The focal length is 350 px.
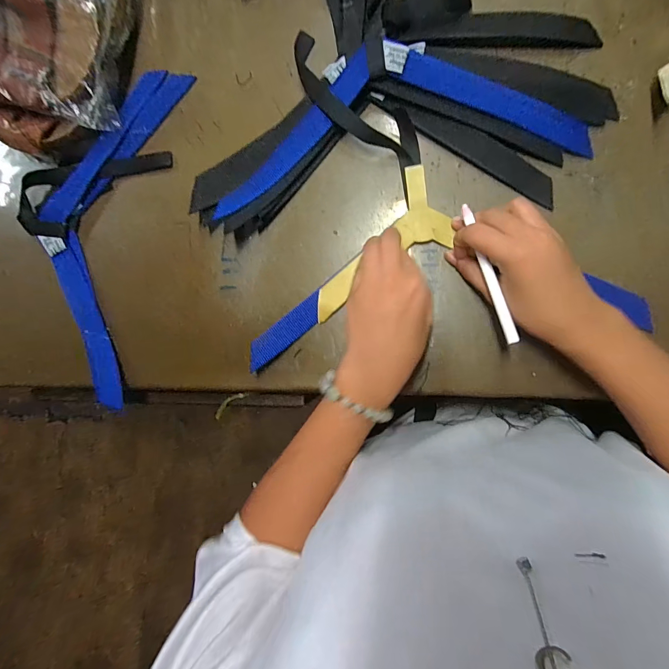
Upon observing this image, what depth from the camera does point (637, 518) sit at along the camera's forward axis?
180mm

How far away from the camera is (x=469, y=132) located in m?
0.319

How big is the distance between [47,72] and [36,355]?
0.375 meters

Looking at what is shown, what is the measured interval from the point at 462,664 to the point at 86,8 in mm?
561

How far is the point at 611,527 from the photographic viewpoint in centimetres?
18.1

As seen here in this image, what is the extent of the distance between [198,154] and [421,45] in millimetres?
249

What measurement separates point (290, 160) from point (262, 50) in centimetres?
12.8

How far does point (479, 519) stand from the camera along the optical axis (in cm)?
19.7

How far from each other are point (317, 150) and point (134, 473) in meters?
0.381

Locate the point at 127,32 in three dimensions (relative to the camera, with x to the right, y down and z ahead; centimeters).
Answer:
(-22.0, -32.4, 37.5)

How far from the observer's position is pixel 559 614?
15.7cm

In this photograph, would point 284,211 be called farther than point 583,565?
Yes

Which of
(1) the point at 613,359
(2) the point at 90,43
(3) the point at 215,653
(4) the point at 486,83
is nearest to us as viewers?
(3) the point at 215,653

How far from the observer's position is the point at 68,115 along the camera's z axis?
1.208 feet

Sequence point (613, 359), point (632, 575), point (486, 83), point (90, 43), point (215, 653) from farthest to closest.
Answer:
point (90, 43) → point (486, 83) → point (613, 359) → point (215, 653) → point (632, 575)

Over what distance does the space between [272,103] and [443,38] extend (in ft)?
0.593

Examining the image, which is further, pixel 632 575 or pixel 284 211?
pixel 284 211

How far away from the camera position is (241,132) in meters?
0.370

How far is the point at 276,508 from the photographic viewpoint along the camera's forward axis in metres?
0.298

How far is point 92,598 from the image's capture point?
34.9 cm

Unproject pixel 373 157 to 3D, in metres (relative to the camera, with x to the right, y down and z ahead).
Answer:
(0.040, -0.178, 0.345)

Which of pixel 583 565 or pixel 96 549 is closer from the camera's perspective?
pixel 583 565

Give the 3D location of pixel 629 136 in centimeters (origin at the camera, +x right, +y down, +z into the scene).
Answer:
(26.6, -17.8, 29.8)
